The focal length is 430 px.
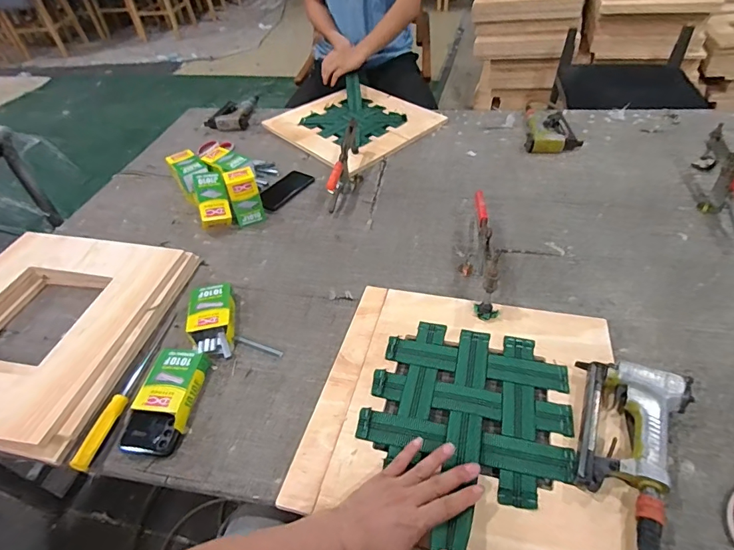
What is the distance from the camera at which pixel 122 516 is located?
3.527 ft

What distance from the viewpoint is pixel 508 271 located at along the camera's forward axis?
83.3cm

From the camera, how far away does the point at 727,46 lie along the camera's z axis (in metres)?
1.798

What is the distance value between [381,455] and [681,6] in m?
2.034

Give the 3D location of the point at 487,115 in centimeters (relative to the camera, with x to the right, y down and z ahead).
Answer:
(37.2, -49.1, 132.8)

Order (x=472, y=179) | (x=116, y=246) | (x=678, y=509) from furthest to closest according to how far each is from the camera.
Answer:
1. (x=472, y=179)
2. (x=116, y=246)
3. (x=678, y=509)

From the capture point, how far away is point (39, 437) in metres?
0.621

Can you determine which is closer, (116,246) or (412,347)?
(412,347)

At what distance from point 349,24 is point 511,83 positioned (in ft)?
3.012

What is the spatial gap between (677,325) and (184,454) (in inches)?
31.70

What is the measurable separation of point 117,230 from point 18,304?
0.865 ft

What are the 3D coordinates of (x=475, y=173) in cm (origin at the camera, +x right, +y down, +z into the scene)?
(27.5, -26.0, 109.6)

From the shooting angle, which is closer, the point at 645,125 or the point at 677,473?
the point at 677,473

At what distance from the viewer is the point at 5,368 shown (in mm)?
706

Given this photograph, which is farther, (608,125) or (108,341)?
(608,125)

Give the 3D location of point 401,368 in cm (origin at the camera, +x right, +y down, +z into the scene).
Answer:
(5.5, 15.0, 69.2)

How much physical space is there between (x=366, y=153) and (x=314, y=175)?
0.519 ft

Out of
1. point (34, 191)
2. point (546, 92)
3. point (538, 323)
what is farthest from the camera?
point (546, 92)

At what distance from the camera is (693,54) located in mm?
1741

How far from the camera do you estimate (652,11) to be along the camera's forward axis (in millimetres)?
1692

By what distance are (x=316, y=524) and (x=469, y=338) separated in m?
0.368

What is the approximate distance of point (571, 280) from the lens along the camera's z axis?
0.802 m

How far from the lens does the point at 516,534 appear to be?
0.503m
